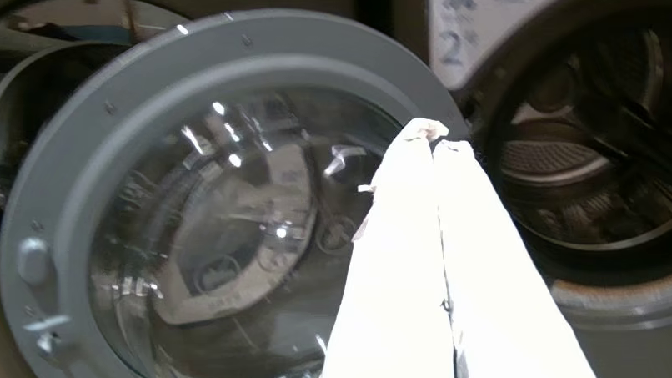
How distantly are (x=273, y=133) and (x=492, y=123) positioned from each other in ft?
0.998

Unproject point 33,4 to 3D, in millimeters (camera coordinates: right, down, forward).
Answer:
(-369, -227, 694)

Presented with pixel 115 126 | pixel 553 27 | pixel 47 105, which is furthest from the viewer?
pixel 47 105

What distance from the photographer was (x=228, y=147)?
20.55 inches

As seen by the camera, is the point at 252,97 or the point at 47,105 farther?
the point at 47,105

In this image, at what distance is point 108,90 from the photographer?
0.470m

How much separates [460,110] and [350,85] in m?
0.208

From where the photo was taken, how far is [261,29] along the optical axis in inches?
19.01

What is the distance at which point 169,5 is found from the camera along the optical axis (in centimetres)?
66.0

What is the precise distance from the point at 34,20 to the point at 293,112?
0.398 m

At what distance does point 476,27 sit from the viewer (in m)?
0.617

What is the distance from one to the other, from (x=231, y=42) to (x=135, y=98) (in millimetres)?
94

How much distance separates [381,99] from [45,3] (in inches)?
17.47

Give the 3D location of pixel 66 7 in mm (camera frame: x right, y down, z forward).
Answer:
(-328, -223, 688)

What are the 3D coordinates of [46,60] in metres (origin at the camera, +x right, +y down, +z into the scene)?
(-0.379, -0.170, 0.744)

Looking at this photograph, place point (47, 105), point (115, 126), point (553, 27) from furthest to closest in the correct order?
point (47, 105) > point (553, 27) > point (115, 126)

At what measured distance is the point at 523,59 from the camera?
63.4 centimetres

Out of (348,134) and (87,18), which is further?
(87,18)

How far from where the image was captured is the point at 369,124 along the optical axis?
575 millimetres

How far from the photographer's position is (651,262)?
0.862 m

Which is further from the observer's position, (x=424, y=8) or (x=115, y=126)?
(x=424, y=8)

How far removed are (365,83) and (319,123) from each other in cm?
6.2

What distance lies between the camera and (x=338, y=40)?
51.2cm
